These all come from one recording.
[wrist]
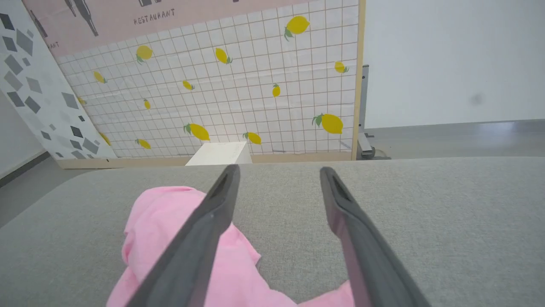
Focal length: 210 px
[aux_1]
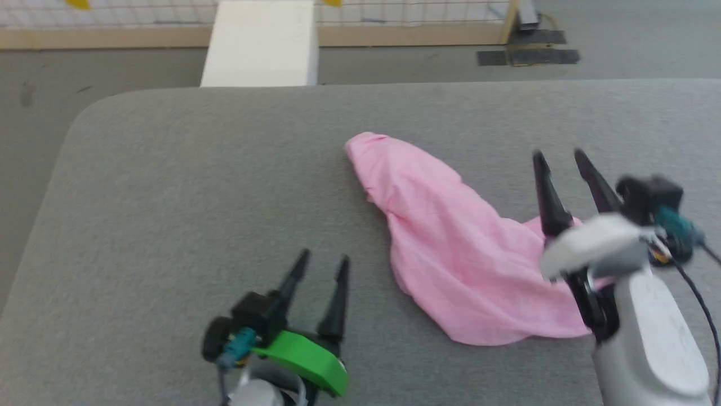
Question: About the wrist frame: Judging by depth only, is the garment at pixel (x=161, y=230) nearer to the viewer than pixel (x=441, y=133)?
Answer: yes

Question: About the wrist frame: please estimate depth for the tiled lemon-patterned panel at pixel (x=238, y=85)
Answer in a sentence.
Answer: The tiled lemon-patterned panel at pixel (x=238, y=85) is at a depth of 81.5 cm.

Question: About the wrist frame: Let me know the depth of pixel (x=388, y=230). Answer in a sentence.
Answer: Pixel (x=388, y=230) has a depth from the camera of 23.4 cm.

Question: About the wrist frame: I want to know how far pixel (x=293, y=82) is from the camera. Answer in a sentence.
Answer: Along the camera's viewing axis, pixel (x=293, y=82) is 77.0 cm out.

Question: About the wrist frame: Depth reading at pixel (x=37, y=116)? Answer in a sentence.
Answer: In camera coordinates, pixel (x=37, y=116) has a depth of 109.1 cm.

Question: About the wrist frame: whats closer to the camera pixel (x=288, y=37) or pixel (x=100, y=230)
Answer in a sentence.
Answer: For pixel (x=288, y=37) versus pixel (x=100, y=230), closer to the camera is pixel (x=100, y=230).

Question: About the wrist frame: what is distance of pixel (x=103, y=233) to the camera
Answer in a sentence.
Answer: Pixel (x=103, y=233) sits 30.1 cm from the camera.

